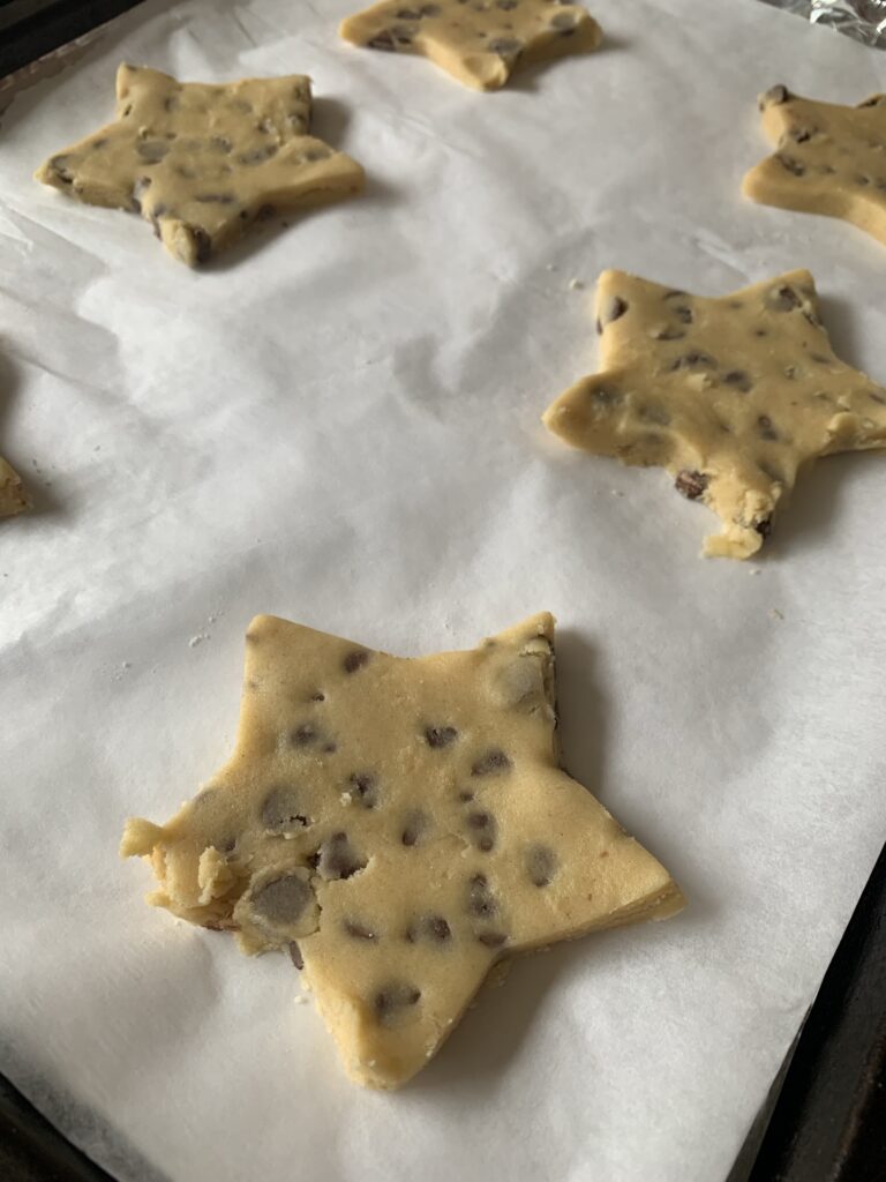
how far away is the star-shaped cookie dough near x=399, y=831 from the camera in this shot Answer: Approximately 27.8 centimetres.
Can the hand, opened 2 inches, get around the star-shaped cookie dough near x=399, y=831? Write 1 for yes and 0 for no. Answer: 0
